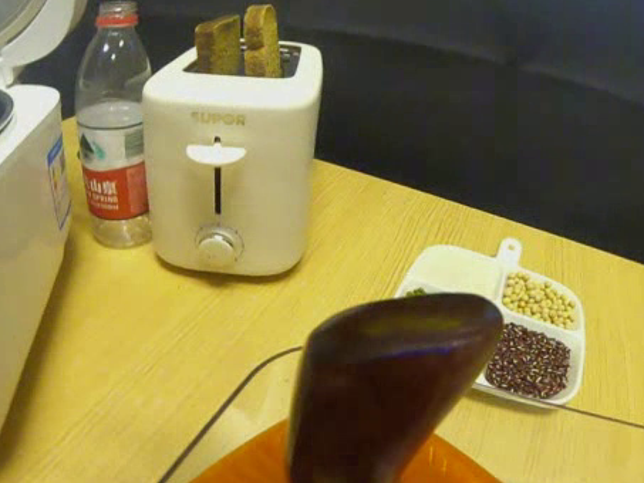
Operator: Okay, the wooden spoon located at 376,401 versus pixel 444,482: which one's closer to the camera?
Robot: the wooden spoon located at 376,401
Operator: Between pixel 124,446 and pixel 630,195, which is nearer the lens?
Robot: pixel 124,446
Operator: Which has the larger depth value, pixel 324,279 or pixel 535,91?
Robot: pixel 535,91
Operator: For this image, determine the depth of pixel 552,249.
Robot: approximately 0.435 m
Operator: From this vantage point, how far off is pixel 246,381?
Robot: approximately 0.275 m
